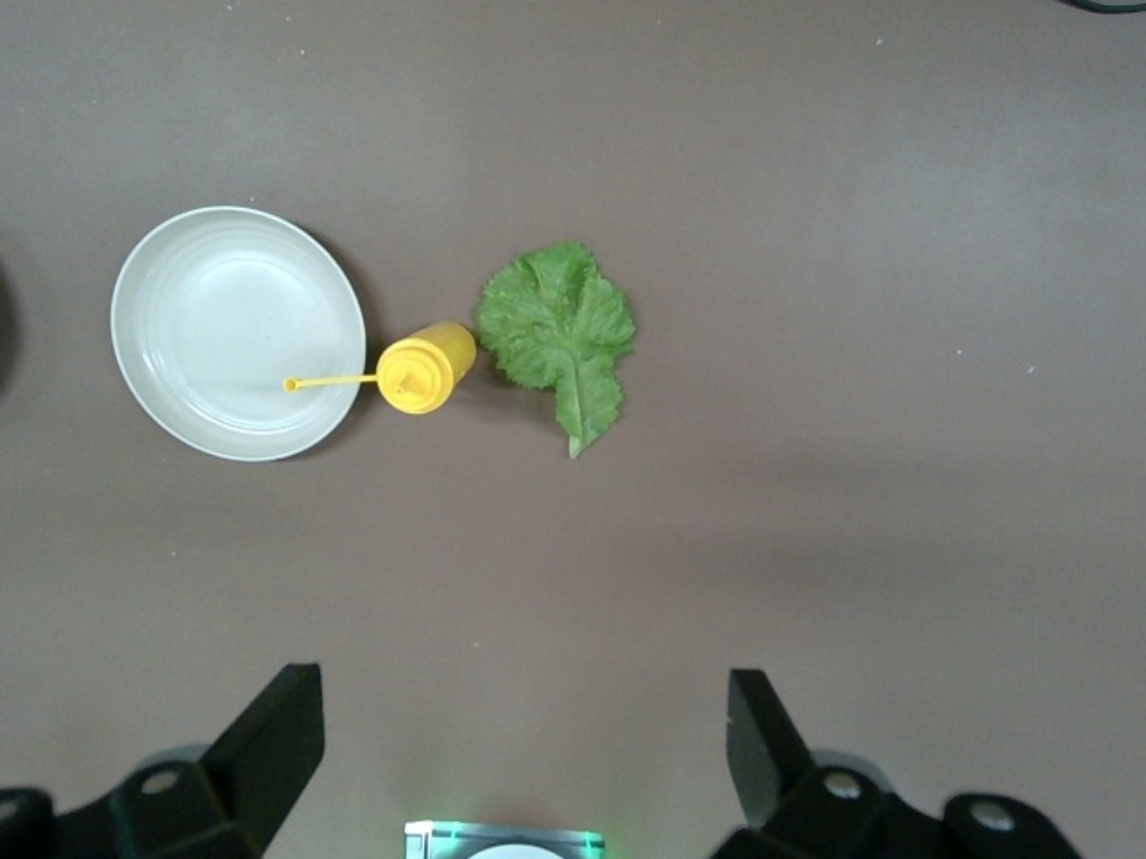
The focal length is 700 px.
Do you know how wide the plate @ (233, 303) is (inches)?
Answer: 7.7 inches
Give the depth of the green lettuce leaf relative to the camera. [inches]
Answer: 21.7 inches
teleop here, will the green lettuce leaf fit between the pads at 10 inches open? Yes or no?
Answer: yes
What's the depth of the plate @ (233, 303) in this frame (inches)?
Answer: 21.6 inches
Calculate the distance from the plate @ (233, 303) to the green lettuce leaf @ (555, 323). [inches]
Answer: 10.1 inches
